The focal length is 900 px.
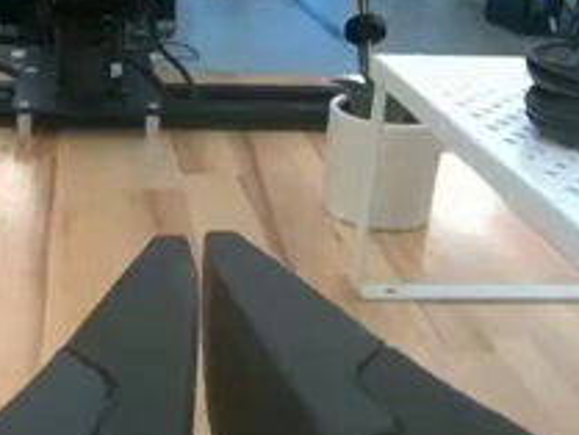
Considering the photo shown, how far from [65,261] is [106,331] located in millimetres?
464

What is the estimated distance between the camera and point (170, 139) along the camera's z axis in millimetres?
731

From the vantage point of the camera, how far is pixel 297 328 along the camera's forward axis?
82 millimetres

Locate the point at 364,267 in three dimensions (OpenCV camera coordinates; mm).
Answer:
(41, 28, 550)

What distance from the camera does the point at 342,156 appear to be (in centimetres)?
61.2

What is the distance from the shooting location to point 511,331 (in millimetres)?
515

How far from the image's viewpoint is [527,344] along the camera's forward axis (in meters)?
0.505

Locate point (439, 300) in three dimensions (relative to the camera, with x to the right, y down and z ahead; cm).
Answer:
(8.0, 4.5, 53.8)

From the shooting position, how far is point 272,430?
77 mm

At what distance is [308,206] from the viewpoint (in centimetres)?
64.2

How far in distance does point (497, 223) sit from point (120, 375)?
59.2cm

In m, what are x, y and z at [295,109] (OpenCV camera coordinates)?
(0.002, -0.093, 0.788)

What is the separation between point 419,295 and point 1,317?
23.5 centimetres

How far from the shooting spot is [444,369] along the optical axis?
473 mm

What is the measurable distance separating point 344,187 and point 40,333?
24.1 centimetres

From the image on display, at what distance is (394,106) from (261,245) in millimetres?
126

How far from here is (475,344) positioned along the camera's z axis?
49.8 cm
